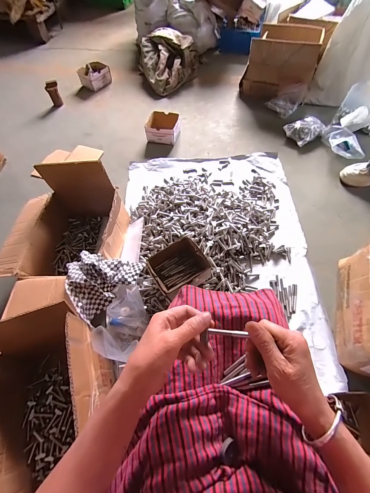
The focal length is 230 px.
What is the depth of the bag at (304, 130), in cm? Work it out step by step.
Endpoints: (289, 138), (320, 120)
Physical span ≈ 18.0 cm
Apparent span = √((320 - 289)² + (138 - 120)²) = 36 px
Depth = focal length · physical span / apparent span = 230 · 18.0 / 36 = 115.0 cm
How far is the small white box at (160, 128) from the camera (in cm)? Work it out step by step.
Endpoints: (144, 128), (180, 128)
Physical span ≈ 18.5 cm
Apparent span = 180 - 144 = 36 px
Depth = focal length · physical span / apparent span = 230 · 18.5 / 36 = 118.2 cm
